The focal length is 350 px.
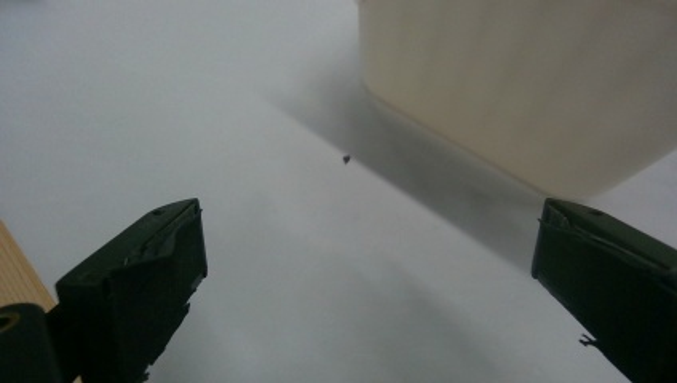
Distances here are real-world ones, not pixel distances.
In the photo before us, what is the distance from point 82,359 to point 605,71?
14.8 cm

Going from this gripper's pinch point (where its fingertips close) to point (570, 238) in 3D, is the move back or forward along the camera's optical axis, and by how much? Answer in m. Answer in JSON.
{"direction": "back", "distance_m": 0.037}

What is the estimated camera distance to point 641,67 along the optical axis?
0.098m

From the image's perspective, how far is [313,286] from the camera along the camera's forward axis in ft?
0.469

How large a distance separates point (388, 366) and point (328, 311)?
3.0cm

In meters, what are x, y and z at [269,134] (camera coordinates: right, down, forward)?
(-0.036, -0.030, 0.183)

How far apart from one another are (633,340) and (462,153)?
12.2 centimetres

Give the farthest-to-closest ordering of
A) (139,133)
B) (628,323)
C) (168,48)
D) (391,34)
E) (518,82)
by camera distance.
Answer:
(168,48) → (139,133) → (391,34) → (518,82) → (628,323)

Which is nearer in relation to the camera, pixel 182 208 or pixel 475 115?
pixel 182 208

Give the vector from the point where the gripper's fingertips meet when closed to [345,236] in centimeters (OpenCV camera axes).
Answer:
(-0.5, 1.4, 4.2)

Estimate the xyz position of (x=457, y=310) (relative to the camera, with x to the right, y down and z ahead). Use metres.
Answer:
(0.048, 0.048, 0.140)

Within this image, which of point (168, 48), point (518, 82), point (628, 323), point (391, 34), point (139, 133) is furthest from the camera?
point (168, 48)

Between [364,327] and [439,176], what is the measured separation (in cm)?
8.1

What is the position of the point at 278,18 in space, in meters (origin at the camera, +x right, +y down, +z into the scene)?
(-0.040, -0.117, 0.234)

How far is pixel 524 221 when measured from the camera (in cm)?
16.1

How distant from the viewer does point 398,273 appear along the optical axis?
0.147 meters

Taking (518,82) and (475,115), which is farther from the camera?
(475,115)

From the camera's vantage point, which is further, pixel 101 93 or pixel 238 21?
pixel 238 21

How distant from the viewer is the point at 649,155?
11.7cm

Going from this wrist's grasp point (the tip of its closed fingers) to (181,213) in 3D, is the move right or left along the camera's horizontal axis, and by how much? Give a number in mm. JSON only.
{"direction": "left", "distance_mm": 45}

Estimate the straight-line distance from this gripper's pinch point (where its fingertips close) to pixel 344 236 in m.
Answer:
0.045

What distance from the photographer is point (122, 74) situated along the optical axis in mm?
205

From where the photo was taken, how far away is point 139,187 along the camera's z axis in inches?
6.48

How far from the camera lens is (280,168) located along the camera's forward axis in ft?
0.565

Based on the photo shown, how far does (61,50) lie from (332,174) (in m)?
0.191

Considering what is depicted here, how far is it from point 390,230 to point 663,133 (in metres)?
0.099

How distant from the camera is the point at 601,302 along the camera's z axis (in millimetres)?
70
